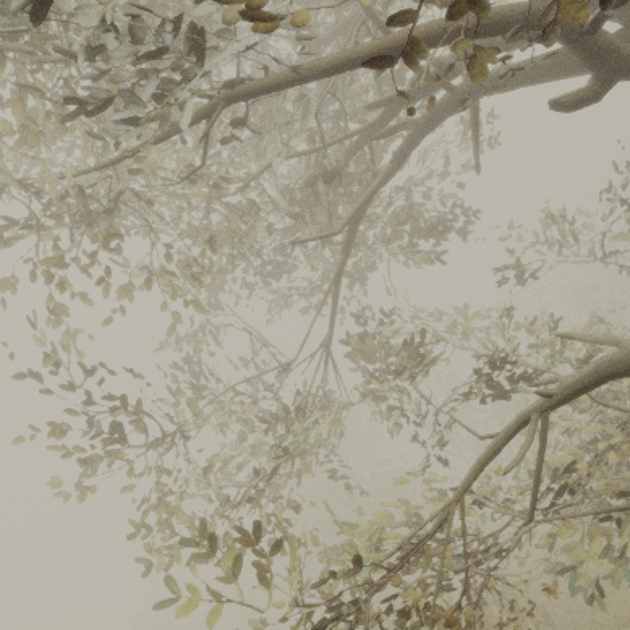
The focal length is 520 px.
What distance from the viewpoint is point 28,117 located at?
3.93 meters

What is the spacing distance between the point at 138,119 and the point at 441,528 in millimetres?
4045

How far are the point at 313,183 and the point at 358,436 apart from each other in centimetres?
3426

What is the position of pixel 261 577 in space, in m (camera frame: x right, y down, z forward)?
(-0.40, 2.10, 4.02)

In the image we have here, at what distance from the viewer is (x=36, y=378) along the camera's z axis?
5039 millimetres

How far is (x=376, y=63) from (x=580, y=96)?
2052mm

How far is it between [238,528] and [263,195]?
4.25 m

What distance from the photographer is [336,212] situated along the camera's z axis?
24.5 feet

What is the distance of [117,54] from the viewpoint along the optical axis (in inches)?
118

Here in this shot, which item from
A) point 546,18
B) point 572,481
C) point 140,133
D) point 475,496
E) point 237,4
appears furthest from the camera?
point 572,481

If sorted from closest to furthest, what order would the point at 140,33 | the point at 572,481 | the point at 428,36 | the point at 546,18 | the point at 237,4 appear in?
the point at 546,18 < the point at 237,4 < the point at 140,33 < the point at 428,36 < the point at 572,481

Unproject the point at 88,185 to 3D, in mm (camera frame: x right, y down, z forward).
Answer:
(-2011, -1138, 5097)

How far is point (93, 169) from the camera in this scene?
4.33 m

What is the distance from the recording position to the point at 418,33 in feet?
11.3

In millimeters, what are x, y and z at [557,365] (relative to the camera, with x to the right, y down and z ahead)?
(3187, 670, 6399)

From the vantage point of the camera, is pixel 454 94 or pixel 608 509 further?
pixel 454 94

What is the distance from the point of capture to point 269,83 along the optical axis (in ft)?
12.0

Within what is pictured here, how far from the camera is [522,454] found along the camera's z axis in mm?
3707

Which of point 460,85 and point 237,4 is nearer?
point 237,4

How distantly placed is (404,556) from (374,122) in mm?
4601

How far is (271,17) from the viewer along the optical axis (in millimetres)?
2034

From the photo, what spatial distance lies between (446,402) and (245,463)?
9.50ft

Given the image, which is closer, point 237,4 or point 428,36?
point 237,4
